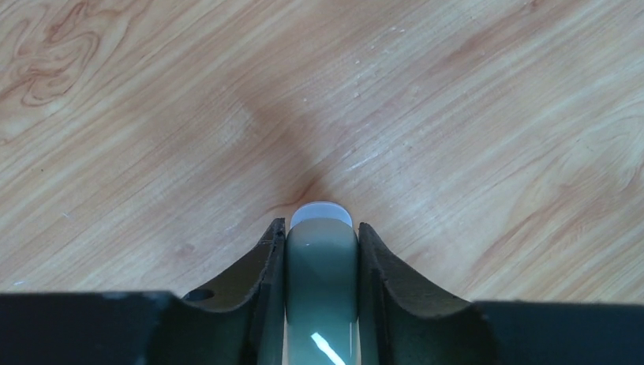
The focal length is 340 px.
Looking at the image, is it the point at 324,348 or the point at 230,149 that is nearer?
the point at 324,348

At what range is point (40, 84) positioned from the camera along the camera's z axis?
15.7 centimetres

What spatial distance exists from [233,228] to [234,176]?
0.026 metres

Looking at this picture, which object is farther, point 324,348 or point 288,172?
point 288,172

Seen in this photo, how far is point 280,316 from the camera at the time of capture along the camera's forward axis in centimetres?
10.1

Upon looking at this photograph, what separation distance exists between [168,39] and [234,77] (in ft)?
0.110

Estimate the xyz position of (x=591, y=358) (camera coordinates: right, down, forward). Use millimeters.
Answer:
(24, 16, 30)

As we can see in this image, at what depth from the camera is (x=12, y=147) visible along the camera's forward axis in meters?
0.159

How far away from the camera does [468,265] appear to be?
17.7 centimetres

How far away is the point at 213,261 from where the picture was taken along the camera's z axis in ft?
0.560

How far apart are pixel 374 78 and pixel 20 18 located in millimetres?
160

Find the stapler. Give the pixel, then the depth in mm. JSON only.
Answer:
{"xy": [321, 272], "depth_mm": 113}

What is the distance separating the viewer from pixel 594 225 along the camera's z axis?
17.7 centimetres

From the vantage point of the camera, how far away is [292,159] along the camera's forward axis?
0.545ft

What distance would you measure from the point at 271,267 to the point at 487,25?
0.499 feet

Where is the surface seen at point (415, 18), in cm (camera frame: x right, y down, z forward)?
(4.4, -7.7, 16.0)

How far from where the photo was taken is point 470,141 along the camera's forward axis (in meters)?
0.169
